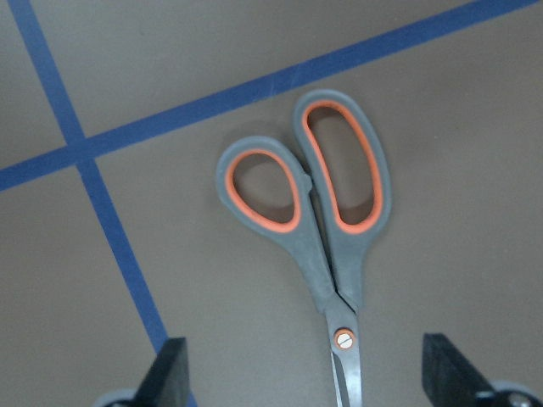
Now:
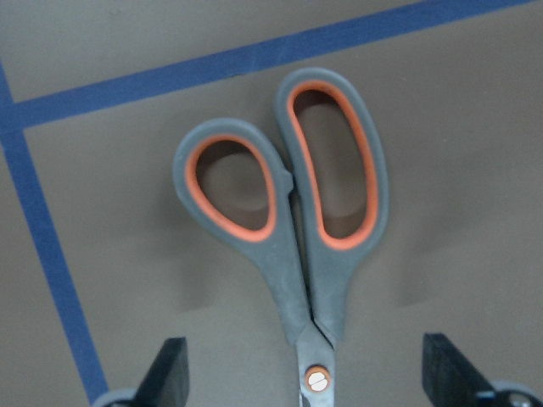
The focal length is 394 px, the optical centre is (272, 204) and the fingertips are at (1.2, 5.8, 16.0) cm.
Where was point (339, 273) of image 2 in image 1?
[355, 252]
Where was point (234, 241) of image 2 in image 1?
[268, 233]
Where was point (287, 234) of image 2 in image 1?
[310, 224]
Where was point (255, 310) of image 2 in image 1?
[290, 287]
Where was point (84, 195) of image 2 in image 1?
[146, 206]
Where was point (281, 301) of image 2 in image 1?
[309, 278]
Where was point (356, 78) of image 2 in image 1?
[357, 94]
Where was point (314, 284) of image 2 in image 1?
[335, 262]
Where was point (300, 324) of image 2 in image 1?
[326, 296]
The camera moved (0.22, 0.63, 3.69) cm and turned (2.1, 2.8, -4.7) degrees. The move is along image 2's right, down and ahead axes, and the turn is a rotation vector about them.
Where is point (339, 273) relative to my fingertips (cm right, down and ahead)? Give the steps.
Match in image 1: (355, 252)
Lens distortion: small
Corrected for the turn = (355, 252) rotated by (-2.1, -2.8, 4.7) degrees = (331, 272)
Disparity in x = 331 - 339 = -8 px, too small to triangulate
Depth ≈ 15.2 cm
Right of the camera = (x - centre x) * depth / focal length = (339 - 272) * 15.2 / 394 = 2.6 cm
Down from the camera = (y - centre y) * depth / focal length = (273 - 204) * 15.2 / 394 = 2.7 cm
From the fingertips = (right, down, depth) - fingertips = (2.6, 2.7, 15.2) - (1.2, 5.8, 16.0) = (1.4, -3.1, -0.8) cm
If I closed now, would that point be between the fingertips? no
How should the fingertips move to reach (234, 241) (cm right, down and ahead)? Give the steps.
Match in image 1: (268, 233)
Lens distortion: small
Corrected for the turn = (268, 233) rotated by (-2.1, -2.8, 4.7) degrees = (246, 246)
Disparity in x = 246 - 234 = 12 px
Pixels from centre = 246 - 272 = -26 px
Depth = (focal length * move right - pixels from centre * move ahead) / disparity = (394 * 0.22 - (-26) * 3.69) / 12 = (86.68 - (-95.94)) / 12 = 182.62 / 12 = 15.2 cm
Right of the camera = (x - centre x) * depth / focal length = (234 - 272) * 15.2 / 394 = -1.5 cm
Down from the camera = (y - centre y) * depth / focal length = (241 - 204) * 15.2 / 394 = 1.4 cm
From the fingertips = (right, down, depth) - fingertips = (-1.5, 1.4, 15.2) - (1.2, 5.8, 16.0) = (-2.7, -4.4, -0.8) cm
If I closed now, would that point be between the fingertips? no
